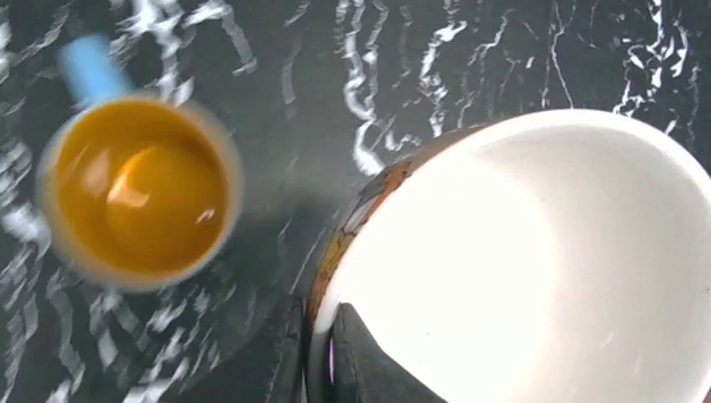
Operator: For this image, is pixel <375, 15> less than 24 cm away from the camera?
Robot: nope
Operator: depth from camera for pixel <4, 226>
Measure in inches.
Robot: 13.4 in
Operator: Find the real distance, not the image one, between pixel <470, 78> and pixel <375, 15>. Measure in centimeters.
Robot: 7.8 cm
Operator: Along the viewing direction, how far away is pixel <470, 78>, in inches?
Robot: 15.9 in
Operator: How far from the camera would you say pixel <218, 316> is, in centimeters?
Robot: 36.0 cm
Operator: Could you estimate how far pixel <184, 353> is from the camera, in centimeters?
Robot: 35.4 cm
